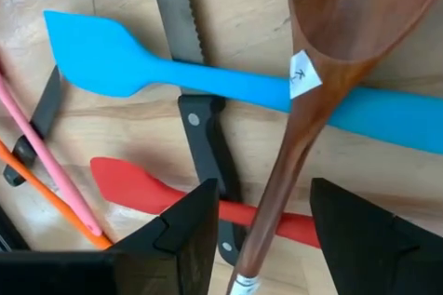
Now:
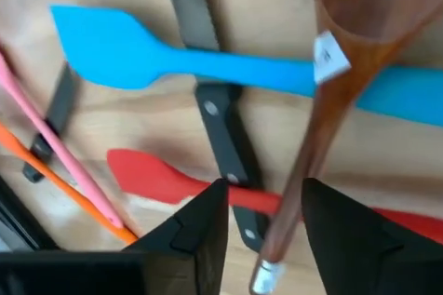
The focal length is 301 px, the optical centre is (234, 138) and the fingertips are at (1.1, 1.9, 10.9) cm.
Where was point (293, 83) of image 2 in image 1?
[271, 98]
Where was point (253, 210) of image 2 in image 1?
[231, 222]
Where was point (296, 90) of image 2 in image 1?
[273, 105]
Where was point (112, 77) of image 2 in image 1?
[100, 84]
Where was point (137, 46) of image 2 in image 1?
[125, 55]
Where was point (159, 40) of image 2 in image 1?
[147, 51]
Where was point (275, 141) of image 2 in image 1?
[254, 154]
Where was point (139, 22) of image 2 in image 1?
[129, 33]
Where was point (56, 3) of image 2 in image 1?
[49, 8]
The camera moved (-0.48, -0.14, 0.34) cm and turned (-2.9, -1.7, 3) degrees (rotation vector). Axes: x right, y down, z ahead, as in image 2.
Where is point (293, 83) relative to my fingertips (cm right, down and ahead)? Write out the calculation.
Match in image 1: (271, 98)
Lens distortion: small
Without the rotation = (271, 98) rotated by (2.9, 1.7, -3) degrees = (278, 80)
Shift in x = 278 − 293 = -15 px
Pixels from centre = 278 − 234 = 44 px
Depth = (focal length × move right − pixels from centre × move ahead) / shift = (301 × (-0.48) − 44 × 0.34) / (-15) = (-144.48 − 14.96) / (-15) = -159.44 / (-15) = 10.6 cm
Right of the camera = (x − centre x) × depth / focal length = (293 − 234) × 10.6 / 301 = 2.1 cm
Down from the camera = (y − centre y) × depth / focal length = (83 − 138) × 10.6 / 301 = -1.9 cm
From the fingertips = (right, down, depth) − fingertips = (2.1, -1.9, 10.6) − (1.1, 1.9, 10.9) = (1.0, -3.8, -0.3) cm
Would closing now pinch that exact spot? no
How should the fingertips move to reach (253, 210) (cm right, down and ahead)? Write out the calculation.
Match in image 1: (231, 222)
Lens distortion: small
Without the rotation = (231, 222) rotated by (2.9, 1.7, -3) degrees = (244, 206)
Shift in x = 244 − 253 = -9 px, too small to triangulate
Depth ≈ 15.6 cm
Right of the camera = (x − centre x) × depth / focal length = (253 − 234) × 15.6 / 301 = 1.0 cm
Down from the camera = (y − centre y) × depth / focal length = (210 − 138) × 15.6 / 301 = 3.7 cm
From the fingertips = (right, down, depth) − fingertips = (1.0, 3.7, 15.6) − (1.1, 1.9, 10.9) = (-0.1, 1.8, 4.7) cm
Would closing now pinch that exact spot? no
